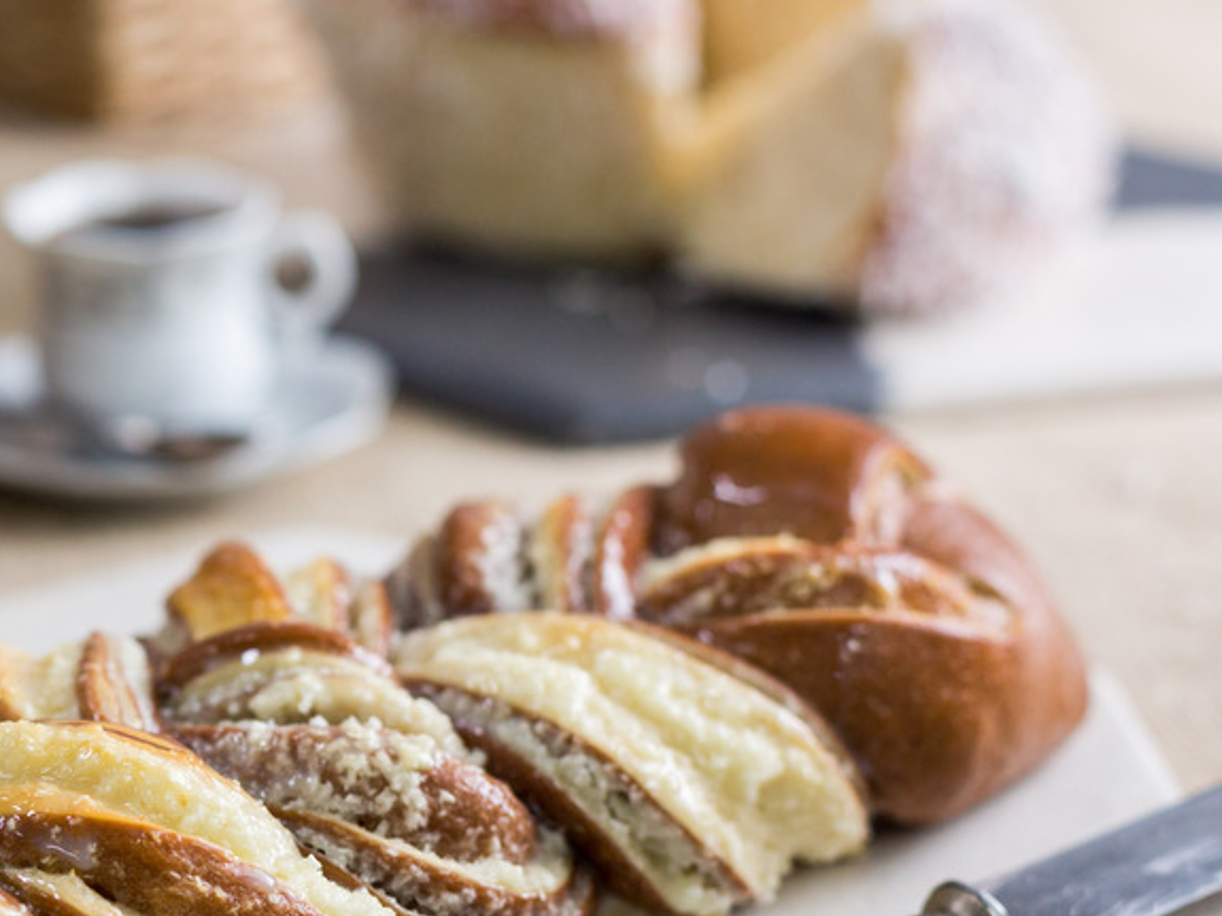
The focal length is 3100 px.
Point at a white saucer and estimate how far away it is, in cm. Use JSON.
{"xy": [71, 468], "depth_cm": 73.8}
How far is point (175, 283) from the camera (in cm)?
74.7
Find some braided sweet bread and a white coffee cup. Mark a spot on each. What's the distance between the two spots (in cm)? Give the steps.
Braided sweet bread: at (202, 832), depth ≈ 52.0 cm
White coffee cup: at (173, 292), depth ≈ 74.8 cm
Gap across the image ≈ 12.1 cm
Depth gap = 74.8 − 52.0 = 22.8 cm
Distance = √(gap across the image² + depth gap²) = √(12.1² + 22.8²) = 25.8 cm
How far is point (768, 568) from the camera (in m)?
0.568
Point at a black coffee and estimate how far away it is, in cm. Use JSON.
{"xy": [149, 217], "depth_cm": 76.9}
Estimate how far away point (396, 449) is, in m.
0.782
